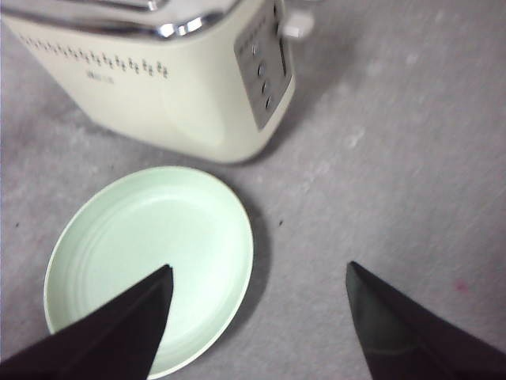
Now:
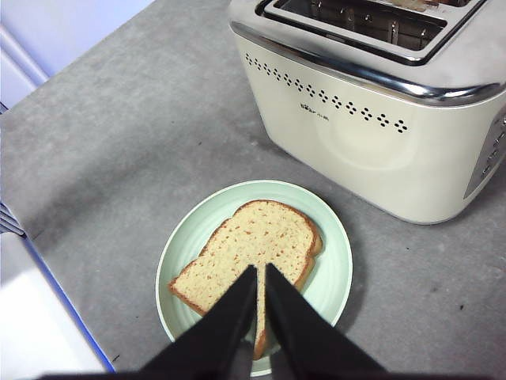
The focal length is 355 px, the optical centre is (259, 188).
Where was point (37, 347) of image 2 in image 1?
out of view
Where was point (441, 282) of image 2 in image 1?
[263, 207]
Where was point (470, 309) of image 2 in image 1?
[287, 222]
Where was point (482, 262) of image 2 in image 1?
[292, 181]
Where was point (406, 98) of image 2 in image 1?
[150, 42]
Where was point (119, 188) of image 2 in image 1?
out of view
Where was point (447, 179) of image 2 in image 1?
[229, 113]
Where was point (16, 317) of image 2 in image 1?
out of view
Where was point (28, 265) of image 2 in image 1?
out of view
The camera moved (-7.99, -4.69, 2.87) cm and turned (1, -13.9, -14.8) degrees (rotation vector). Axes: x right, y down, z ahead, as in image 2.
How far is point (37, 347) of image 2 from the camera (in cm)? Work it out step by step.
Same point in image 1: out of view, so can't triangulate
Depth by eye: about 39.2 cm
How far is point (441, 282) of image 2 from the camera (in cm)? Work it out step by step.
Same point in image 1: (263, 207)
Lens distortion: small
Corrected for the turn = (263, 207) rotated by (-1, 13.9, 14.8) degrees = (344, 226)
Disparity in x = 344 - 441 = -97 px
Pixels from centre = 344 - 259 = 85 px
Depth = (focal length * move right - pixels from centre * move ahead) / disparity = (355 * (-7.99) - 85 * 2.87) / (-97) = (-2836.45 - 243.95) / (-97) = -3080.4 / (-97) = 31.8 cm
